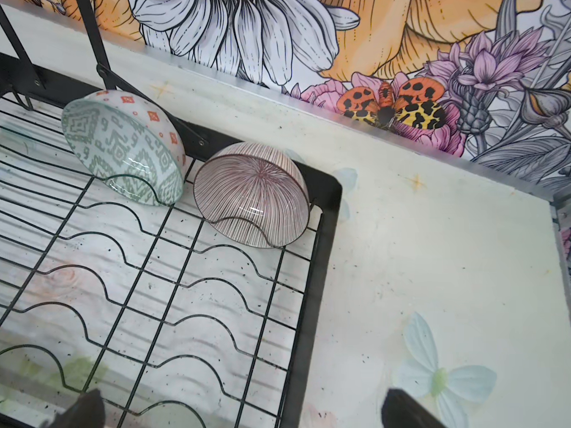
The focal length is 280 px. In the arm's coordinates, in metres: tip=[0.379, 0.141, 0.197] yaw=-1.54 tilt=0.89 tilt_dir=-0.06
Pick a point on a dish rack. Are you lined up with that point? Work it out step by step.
Dish rack: pixel (31, 289)
Going straight down, the gripper lands at: (220, 390)
Offset right in the picture ~ -0.183 m
Offset up in the picture ~ 0.083 m
Picture right, in the arm's axes = (cos(yaw), sin(yaw)) = (cos(-1.54), sin(-1.54)) = (0.031, -1.000)
Picture up, in the arm's axes = (-sin(yaw), cos(yaw)) = (1.000, 0.031)
Move = offset right * picture right + offset up * picture up = -0.183 * (0.031, -1.000) + 0.083 * (1.000, 0.031) = (0.077, 0.186) m
New position = tip + move = (0.379, 0.141) + (0.077, 0.186) = (0.456, 0.327) m
Distance to move = sqrt(0.077**2 + 0.186**2) = 0.201 m
Lined up (within 0.02 m)? 0.201 >= 0.02, so no
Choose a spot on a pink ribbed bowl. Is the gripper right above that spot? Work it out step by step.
Pink ribbed bowl: pixel (251, 194)
Going straight down, the gripper lands at: (220, 390)
Offset right in the picture ~ 0.028 m
Offset up in the picture ~ 0.182 m
Picture right, in the arm's axes = (cos(yaw), sin(yaw)) = (cos(-1.54), sin(-1.54)) = (0.031, -1.000)
Picture up, in the arm's axes = (-sin(yaw), cos(yaw)) = (1.000, 0.031)
Move = offset right * picture right + offset up * picture up = 0.028 * (0.031, -1.000) + 0.182 * (1.000, 0.031) = (0.183, -0.022) m
New position = tip + move = (0.379, 0.141) + (0.183, -0.022) = (0.562, 0.119) m
Distance to move = sqrt(0.183**2 + (-0.022)**2) = 0.184 m
Lined up (within 0.02 m)? 0.184 >= 0.02, so no
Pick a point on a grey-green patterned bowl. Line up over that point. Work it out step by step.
Grey-green patterned bowl: pixel (118, 145)
Going straight down, the gripper lands at: (220, 390)
Offset right in the picture ~ -0.116 m
Offset up in the picture ~ 0.223 m
Picture right, in the arm's axes = (cos(yaw), sin(yaw)) = (cos(-1.54), sin(-1.54)) = (0.031, -1.000)
Picture up, in the arm's axes = (-sin(yaw), cos(yaw)) = (1.000, 0.031)
Move = offset right * picture right + offset up * picture up = -0.116 * (0.031, -1.000) + 0.223 * (1.000, 0.031) = (0.219, 0.123) m
New position = tip + move = (0.379, 0.141) + (0.219, 0.123) = (0.598, 0.264) m
Distance to move = sqrt(0.219**2 + 0.123**2) = 0.251 m
Lined up before moving (within 0.02 m)? 0.251 >= 0.02, so no
